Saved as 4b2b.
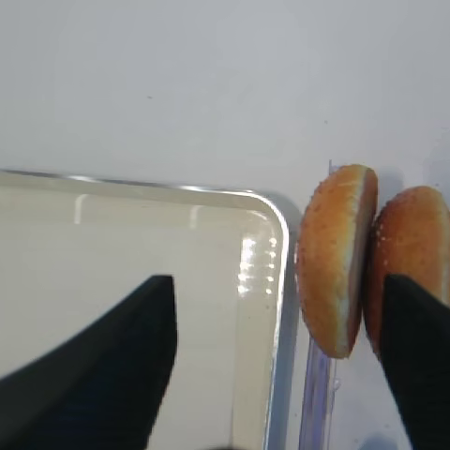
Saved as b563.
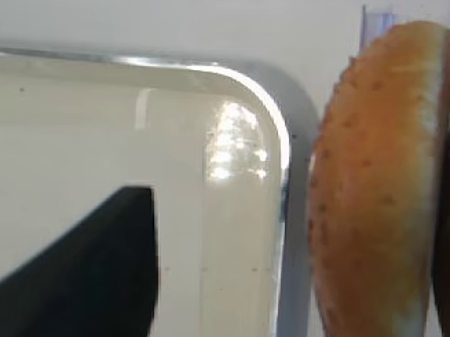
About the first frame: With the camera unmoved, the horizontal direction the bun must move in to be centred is left.
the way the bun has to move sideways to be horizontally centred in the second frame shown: left.
